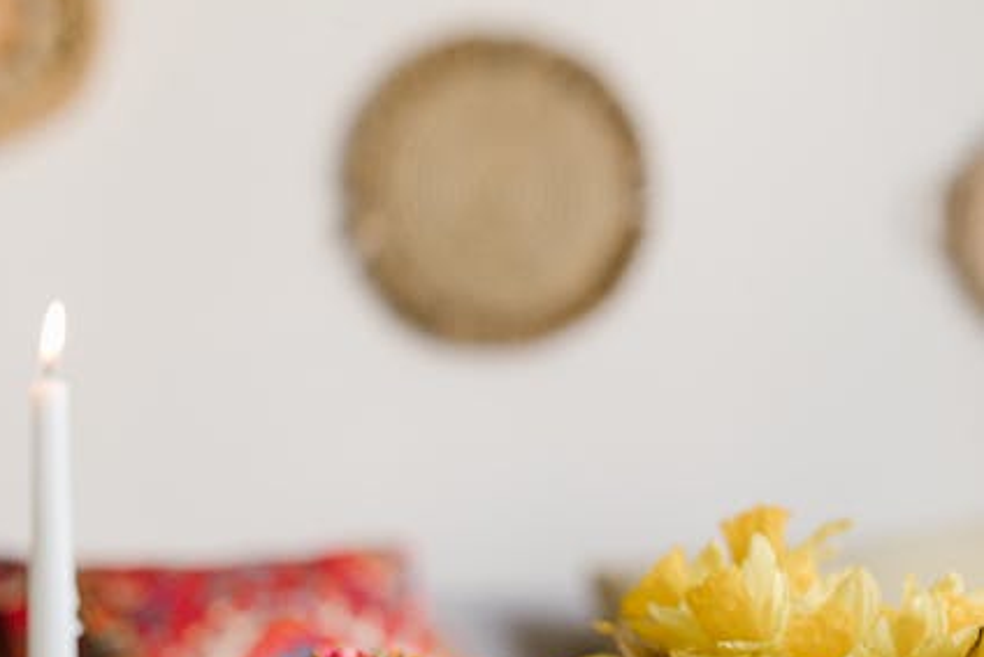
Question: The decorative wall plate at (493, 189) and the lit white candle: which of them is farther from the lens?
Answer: the decorative wall plate

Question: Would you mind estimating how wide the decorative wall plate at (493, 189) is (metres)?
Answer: 0.3 m

